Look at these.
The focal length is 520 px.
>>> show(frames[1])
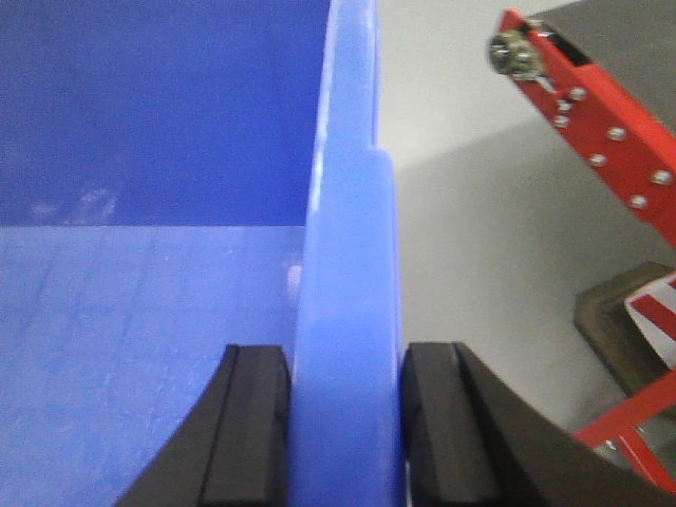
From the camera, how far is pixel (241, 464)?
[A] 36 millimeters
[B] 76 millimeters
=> B
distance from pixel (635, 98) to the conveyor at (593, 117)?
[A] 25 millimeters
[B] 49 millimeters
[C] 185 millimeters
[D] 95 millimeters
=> B
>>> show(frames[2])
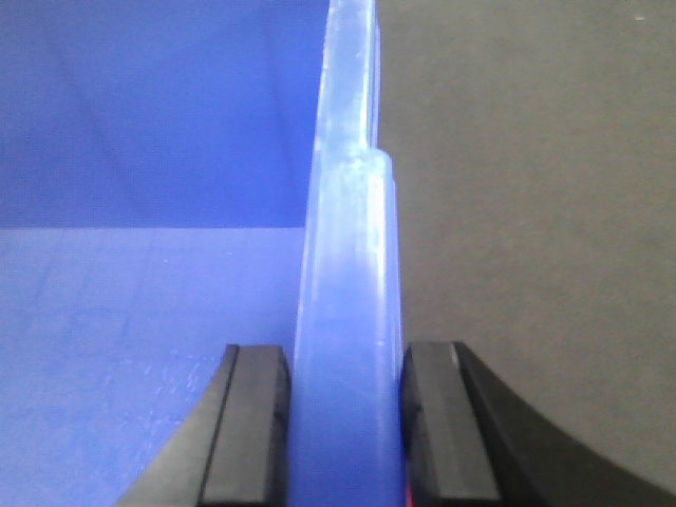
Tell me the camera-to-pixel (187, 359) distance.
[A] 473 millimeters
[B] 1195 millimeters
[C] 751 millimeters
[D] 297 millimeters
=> D
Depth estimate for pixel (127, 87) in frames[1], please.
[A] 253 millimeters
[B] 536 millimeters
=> A
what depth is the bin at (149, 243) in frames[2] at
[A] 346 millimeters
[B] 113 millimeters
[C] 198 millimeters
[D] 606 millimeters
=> A
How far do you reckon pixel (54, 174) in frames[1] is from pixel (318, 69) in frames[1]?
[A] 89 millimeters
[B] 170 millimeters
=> B
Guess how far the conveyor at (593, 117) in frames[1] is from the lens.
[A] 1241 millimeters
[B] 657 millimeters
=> B
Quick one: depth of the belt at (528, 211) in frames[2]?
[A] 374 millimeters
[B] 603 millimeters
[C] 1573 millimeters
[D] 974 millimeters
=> B
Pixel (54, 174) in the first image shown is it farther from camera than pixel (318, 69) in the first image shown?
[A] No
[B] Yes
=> B
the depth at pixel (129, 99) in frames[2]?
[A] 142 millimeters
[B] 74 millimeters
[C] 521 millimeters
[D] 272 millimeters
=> D
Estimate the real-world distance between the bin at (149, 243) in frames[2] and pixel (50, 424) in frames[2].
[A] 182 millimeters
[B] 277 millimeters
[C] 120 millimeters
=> C
